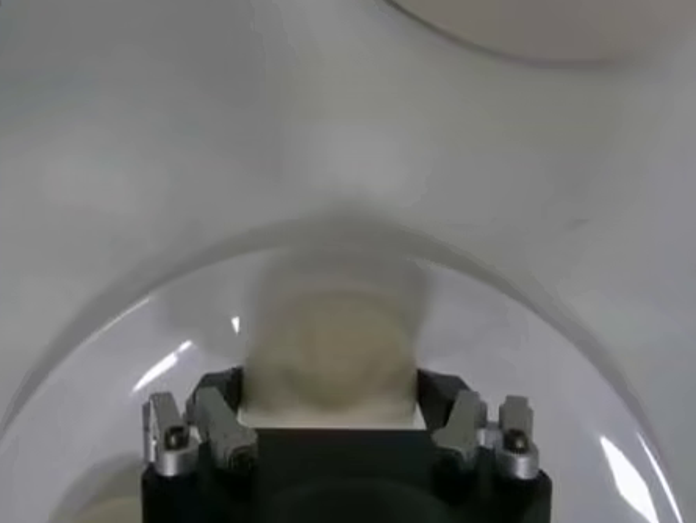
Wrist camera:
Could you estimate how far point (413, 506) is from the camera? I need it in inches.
Estimated at 5.2 in.
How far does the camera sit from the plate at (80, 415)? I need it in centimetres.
21.9 cm or so.
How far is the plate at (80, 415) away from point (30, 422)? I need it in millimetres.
Close to 20 mm.
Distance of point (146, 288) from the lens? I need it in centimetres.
25.0 cm from the camera.
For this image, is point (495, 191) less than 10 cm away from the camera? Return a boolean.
False
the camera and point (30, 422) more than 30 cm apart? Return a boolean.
False
